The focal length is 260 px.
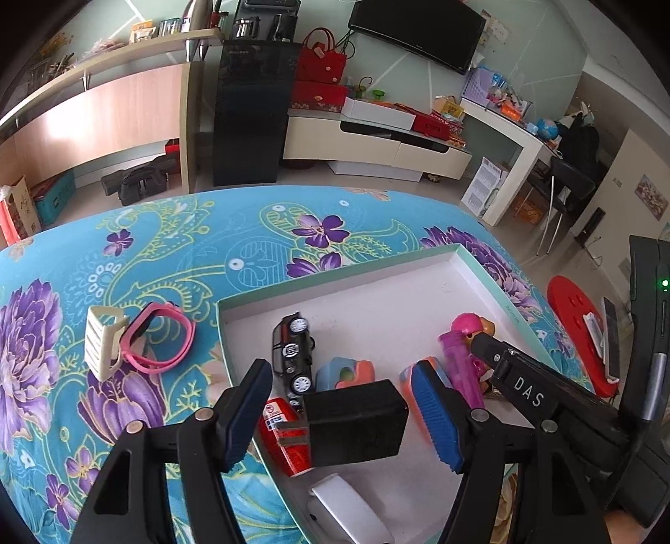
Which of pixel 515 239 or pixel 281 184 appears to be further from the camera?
pixel 515 239

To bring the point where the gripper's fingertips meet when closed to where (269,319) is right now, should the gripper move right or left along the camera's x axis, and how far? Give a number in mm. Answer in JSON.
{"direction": "left", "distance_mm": 58}

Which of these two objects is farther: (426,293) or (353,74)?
(353,74)

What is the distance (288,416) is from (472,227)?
42.8 centimetres

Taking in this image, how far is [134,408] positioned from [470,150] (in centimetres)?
245.6

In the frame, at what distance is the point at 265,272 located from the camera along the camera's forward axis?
0.783ft

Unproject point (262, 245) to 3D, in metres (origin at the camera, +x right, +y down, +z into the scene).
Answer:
(-0.081, -0.052, 0.258)

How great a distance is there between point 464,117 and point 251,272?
2113 mm

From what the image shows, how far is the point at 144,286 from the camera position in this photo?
7.60 inches

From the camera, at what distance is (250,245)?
254mm

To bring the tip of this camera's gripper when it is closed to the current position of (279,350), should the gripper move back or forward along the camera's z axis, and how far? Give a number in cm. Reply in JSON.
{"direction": "forward", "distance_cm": 3.8}

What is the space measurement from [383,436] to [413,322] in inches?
5.97

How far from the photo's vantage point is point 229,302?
184 mm

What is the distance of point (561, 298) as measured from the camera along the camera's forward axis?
0.370 m

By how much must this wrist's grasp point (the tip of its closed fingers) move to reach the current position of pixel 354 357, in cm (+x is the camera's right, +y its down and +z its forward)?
(1.2, 1.6, 7.5)

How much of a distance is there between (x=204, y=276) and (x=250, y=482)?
181mm

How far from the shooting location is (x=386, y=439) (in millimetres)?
105

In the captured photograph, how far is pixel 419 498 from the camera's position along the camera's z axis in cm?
13.9

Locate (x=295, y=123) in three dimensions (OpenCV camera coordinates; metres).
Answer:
(-0.201, -0.784, 0.971)

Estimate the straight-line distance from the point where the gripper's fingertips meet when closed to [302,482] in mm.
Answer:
92

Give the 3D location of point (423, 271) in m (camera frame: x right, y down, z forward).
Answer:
(0.099, -0.028, 0.292)

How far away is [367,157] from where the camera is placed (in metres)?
1.258

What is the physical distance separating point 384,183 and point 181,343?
4.972 feet

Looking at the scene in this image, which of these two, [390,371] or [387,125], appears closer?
[390,371]

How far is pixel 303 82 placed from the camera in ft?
3.083

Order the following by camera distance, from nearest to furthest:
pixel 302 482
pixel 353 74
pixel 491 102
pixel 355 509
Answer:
pixel 355 509 → pixel 302 482 → pixel 353 74 → pixel 491 102

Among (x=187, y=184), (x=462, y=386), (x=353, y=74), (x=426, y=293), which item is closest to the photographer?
(x=462, y=386)
